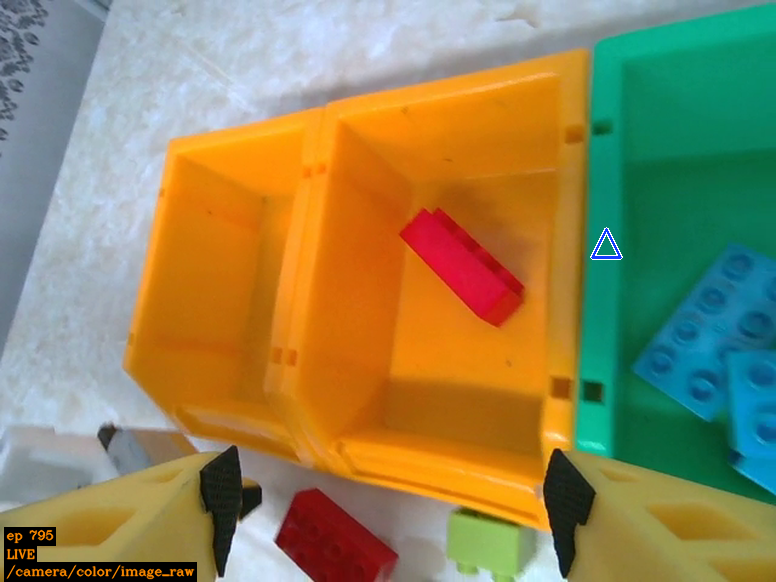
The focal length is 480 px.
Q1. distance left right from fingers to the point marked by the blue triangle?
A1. right by 7.0 centimeters

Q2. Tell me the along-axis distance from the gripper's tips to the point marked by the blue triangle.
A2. 7.6 centimeters

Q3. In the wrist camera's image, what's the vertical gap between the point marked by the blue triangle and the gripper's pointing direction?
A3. up by 2.1 centimeters

